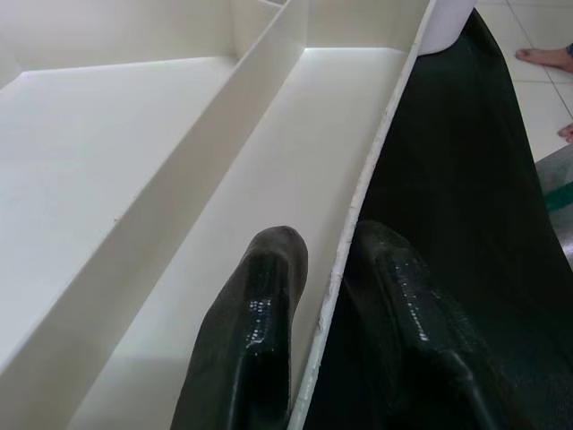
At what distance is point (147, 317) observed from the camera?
13.1 centimetres

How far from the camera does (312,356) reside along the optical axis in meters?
0.072

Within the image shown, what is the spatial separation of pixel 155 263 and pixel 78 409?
0.051 meters

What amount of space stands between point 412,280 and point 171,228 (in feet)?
0.322

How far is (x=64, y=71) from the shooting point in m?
0.263

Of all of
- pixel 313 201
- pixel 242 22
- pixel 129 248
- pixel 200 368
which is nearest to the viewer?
pixel 200 368

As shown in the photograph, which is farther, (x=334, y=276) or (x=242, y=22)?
(x=242, y=22)

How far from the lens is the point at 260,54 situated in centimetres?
18.1

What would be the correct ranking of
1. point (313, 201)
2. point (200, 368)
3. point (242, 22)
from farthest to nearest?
point (242, 22) → point (313, 201) → point (200, 368)

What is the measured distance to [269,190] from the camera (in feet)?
0.533

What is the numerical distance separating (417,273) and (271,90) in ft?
0.508

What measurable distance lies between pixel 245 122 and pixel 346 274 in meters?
0.115

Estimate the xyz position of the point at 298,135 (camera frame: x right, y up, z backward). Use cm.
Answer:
(0.4, 3.9, -18.4)

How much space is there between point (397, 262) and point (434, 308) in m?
0.011

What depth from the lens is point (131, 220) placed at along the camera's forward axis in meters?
0.118

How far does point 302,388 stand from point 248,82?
145 mm

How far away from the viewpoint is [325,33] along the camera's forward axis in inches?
8.79

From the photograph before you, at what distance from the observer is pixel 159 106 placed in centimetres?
22.2

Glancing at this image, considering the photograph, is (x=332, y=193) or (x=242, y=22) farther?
(x=242, y=22)

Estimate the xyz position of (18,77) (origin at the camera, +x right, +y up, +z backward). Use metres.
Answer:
(-0.194, 0.097, -0.260)

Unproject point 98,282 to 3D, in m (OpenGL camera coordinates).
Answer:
(-0.059, -0.021, -0.111)

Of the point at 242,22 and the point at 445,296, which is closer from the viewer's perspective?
the point at 445,296

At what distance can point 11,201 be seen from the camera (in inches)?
7.16
